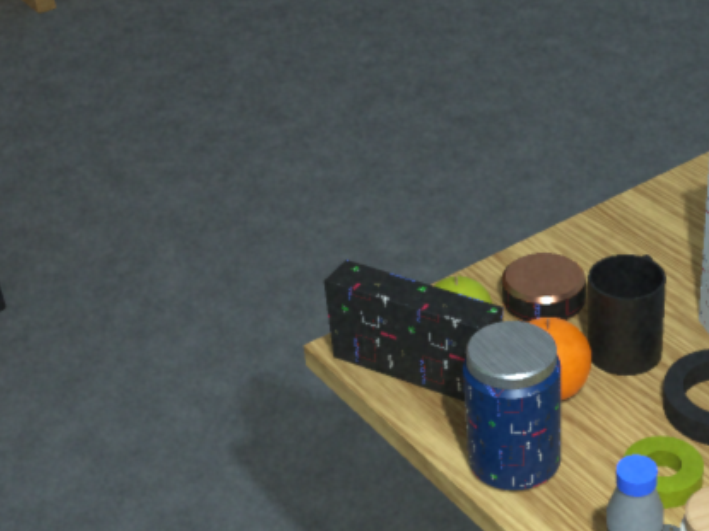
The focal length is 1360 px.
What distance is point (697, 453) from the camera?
1161 millimetres

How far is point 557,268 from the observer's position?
137.3 cm

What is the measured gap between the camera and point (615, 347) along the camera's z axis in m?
1.265

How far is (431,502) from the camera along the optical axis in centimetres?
210.0

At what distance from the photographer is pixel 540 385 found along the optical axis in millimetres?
1110

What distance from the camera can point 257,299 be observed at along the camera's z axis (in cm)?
257.3

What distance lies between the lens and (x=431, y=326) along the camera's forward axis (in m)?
1.243

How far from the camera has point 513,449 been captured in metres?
1.139

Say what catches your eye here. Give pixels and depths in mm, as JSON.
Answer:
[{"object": "can", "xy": [544, 287], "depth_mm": 1349}, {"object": "jar", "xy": [513, 405], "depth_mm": 1110}]
